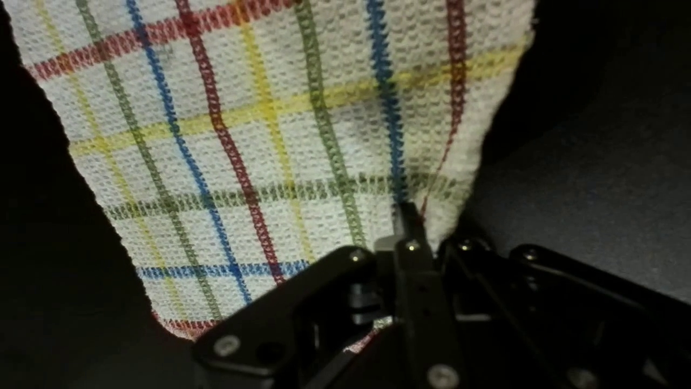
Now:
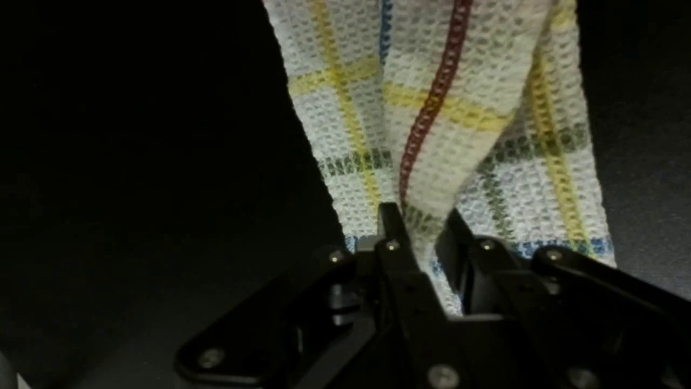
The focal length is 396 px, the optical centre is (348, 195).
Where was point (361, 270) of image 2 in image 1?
on the gripper
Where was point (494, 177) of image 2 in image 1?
hidden
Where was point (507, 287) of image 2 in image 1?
on the gripper
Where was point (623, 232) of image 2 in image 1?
hidden
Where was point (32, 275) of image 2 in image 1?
out of view
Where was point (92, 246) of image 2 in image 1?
[31, 304]
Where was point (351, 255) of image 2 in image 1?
on the gripper
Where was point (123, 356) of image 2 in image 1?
out of view
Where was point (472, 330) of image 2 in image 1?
on the gripper
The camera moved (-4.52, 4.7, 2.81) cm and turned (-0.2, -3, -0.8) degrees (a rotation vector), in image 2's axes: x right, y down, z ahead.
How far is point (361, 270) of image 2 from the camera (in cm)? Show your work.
Match in image 1: it moves with the camera, so can't triangulate
Depth ≈ 12.4 cm
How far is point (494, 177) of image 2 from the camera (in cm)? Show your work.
Match in image 1: hidden, so can't triangulate
Depth ≈ 16.4 cm
